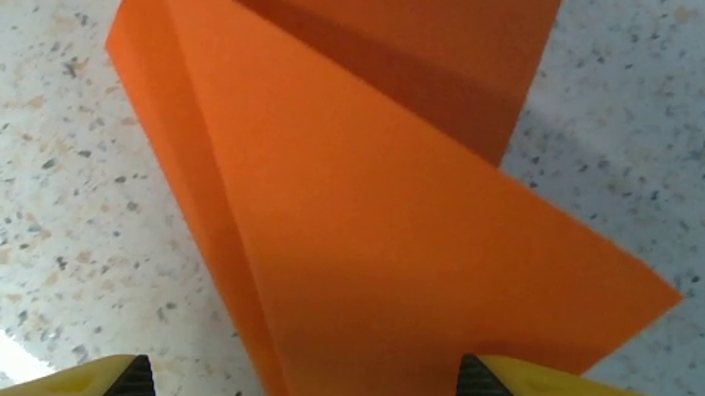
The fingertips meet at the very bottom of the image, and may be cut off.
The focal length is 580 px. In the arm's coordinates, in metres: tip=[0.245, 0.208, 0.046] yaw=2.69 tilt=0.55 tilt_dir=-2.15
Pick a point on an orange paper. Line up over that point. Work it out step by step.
Orange paper: at (402, 8)
Spot straight below the gripper: (297, 354)
Gap right in the image: about 0.024 m
Gap up in the image: about 0.073 m
Image right, in the arm's axes = (cos(yaw), sin(yaw)) = (cos(2.69), sin(2.69)) = (-0.900, 0.436)
Image up, in the arm's axes = (-sin(yaw), cos(yaw)) = (-0.436, -0.900)
Move = gap right * image right + gap up * image up = 0.024 * (-0.900, 0.436) + 0.073 * (-0.436, -0.900) = (-0.053, -0.055) m
New position = tip + move = (0.245, 0.208) + (-0.053, -0.055) = (0.192, 0.153) m
Length of the move = sqrt((-0.053)^2 + (-0.055)^2) = 0.076 m
Lined up to begin with (within 0.02 m)? 0.076 >= 0.02, so no
